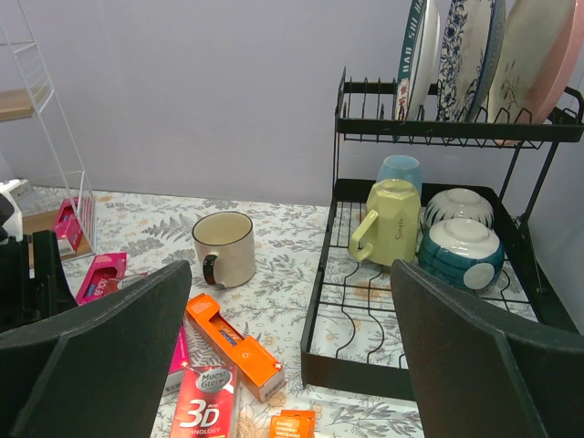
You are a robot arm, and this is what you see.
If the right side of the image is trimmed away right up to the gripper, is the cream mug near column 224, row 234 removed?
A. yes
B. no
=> B. no
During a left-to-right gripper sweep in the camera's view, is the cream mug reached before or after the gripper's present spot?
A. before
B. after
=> A. before
